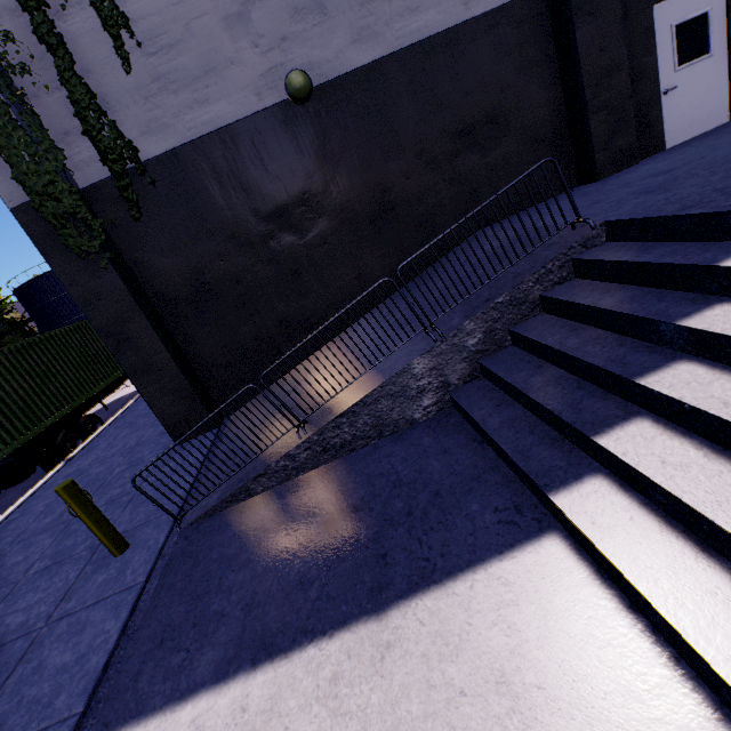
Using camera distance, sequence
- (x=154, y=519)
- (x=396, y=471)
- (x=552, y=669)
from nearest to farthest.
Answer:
(x=552, y=669)
(x=396, y=471)
(x=154, y=519)

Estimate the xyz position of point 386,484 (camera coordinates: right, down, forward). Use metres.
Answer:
(0.23, 1.32, 4.05)

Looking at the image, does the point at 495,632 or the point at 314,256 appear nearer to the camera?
the point at 495,632

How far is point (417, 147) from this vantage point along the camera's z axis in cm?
706

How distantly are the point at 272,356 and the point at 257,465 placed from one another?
3321 mm

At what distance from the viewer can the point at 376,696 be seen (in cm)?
231

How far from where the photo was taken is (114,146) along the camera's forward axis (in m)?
6.26

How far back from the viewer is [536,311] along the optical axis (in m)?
4.67

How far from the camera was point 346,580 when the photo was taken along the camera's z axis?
3156 millimetres

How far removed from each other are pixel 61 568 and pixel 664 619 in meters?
6.83

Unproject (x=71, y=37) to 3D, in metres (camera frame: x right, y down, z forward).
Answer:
(-4.68, -5.22, 5.81)

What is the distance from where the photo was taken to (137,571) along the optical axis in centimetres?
437

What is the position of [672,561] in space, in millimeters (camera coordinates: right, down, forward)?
(1778, 1136, 2119)

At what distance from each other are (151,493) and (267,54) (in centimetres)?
772

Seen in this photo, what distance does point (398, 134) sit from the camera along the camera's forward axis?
22.7 ft

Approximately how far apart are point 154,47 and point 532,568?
8829mm

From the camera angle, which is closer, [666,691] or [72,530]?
[666,691]

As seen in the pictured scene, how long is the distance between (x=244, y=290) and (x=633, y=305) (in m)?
6.41

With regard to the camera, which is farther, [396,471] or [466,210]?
[466,210]

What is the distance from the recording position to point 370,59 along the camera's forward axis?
21.3 ft

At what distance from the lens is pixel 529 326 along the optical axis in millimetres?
4504

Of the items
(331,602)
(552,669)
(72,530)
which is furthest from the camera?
(72,530)

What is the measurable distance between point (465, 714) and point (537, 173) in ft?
28.3
